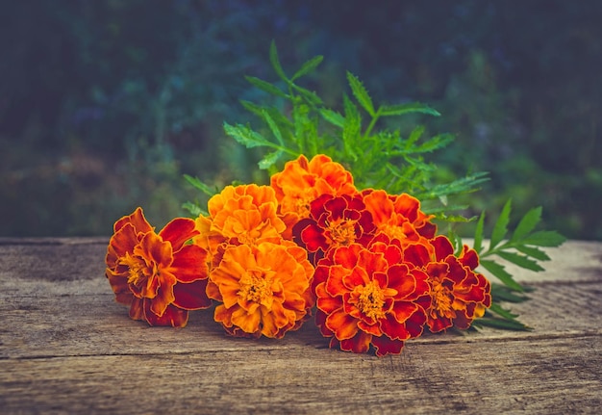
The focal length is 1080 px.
Question: So how far away from us is the bouquet of marigolds located at (325, 236) in this picture?
A. 75.0 cm
B. 29.1 cm
C. 18.1 cm
D. 46.7 cm
Answer: D

Question: camera to the red petal located at (163, 293) distance pls
A. 6.5 cm
B. 45.5 cm
C. 23.7 cm
D. 12.4 cm
Answer: B

Question: What is the depth value of the green leaf located at (407, 109)?
A. 50.5 cm
B. 98.8 cm
Answer: A

Question: Would you say the orange petal located at (121, 245) lies more than 21 cm from where the camera is?
A. Yes
B. No
Answer: A

Question: camera to the marigold flower located at (157, 270) distance pls
A. 98.1 cm
B. 20.9 cm
C. 45.3 cm
Answer: C

